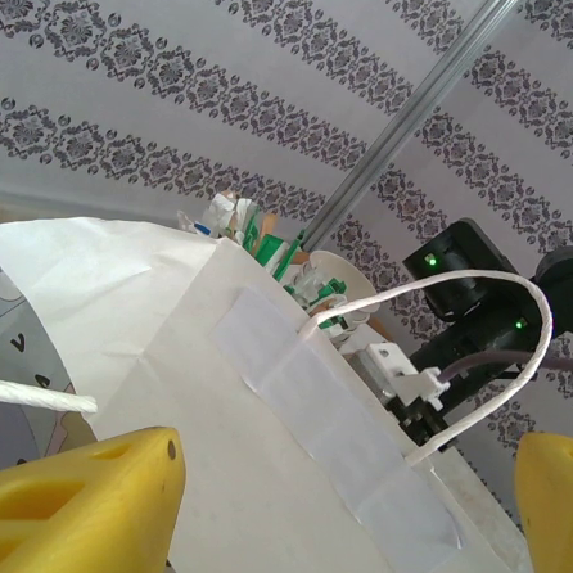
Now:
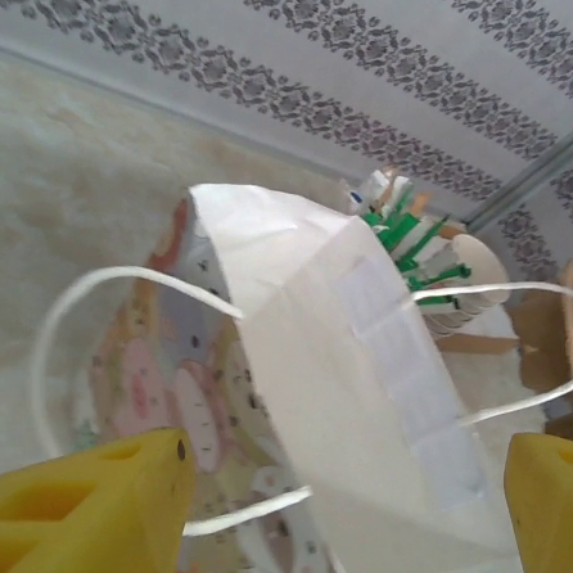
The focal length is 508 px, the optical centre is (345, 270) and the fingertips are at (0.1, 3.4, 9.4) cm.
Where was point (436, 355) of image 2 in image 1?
[360, 384]
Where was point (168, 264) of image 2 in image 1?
out of view
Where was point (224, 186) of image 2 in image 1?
[38, 224]
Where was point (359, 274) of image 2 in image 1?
[240, 310]
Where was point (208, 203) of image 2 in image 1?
[17, 253]
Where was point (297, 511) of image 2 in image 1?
out of view
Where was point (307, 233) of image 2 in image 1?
[164, 273]
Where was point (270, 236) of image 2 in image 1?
[115, 288]
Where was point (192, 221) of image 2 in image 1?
out of view
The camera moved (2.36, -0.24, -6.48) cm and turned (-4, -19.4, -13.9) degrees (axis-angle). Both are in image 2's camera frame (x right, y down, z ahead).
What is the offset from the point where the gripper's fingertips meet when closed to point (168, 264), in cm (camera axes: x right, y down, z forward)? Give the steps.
Same point in image 1: out of view, so can't triangulate
Depth ≈ 25.6 cm
Right of the camera = (x - centre x) * depth / focal length = (168 - 345) * 25.6 / 508 = -8.9 cm
Down from the camera = (y - centre y) * depth / focal length = (264 - 270) * 25.6 / 508 = -0.3 cm
Offset = (right, down, depth) - fingertips = (-8.9, -0.3, 25.6) - (0.1, 3.4, 9.4) = (-9.0, -3.7, 16.2) cm
Between the fingers? no
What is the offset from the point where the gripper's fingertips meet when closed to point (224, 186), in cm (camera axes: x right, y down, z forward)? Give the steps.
Same point in image 1: (38, 224)
Lens distortion: small
Corrected for the turn = (38, 224) rotated by (4, 19.4, 13.9) degrees = (257, 151)
Shift in y = 151 - 186 = -35 px
Pixels from centre = 151 - 270 = -119 px
Depth = (focal length * move down - pixels from centre * move ahead) / shift = (508 * (-0.24) - (-119) * (-6.48)) / (-35) = (-121.92 - 771.12) / (-35) = -893.04 / (-35) = 25.5 cm
Right of the camera = (x - centre x) * depth / focal length = (224 - 345) * 25.5 / 508 = -6.1 cm
Down from the camera = (y - centre y) * depth / focal length = (186 - 270) * 25.5 / 508 = -4.2 cm
Offset = (right, down, depth) - fingertips = (-6.1, -4.2, 25.5) - (0.1, 3.4, 9.4) = (-6.2, -7.6, 16.1) cm
Between the fingers? no
